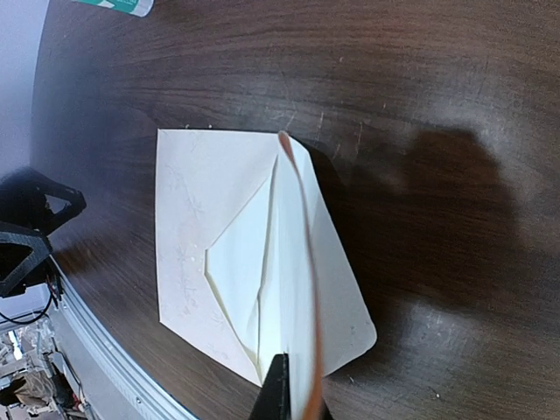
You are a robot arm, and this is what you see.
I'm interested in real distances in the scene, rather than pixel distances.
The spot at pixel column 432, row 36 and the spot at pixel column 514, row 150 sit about 2 inches from each other.
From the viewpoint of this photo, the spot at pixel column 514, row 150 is 3 inches away.
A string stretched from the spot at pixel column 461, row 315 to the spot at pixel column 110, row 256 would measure 12 inches.
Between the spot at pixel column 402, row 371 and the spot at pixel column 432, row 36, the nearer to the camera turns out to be the spot at pixel column 432, row 36.
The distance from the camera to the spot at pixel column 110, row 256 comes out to 11 inches.
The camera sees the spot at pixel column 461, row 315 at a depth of 4 inches.
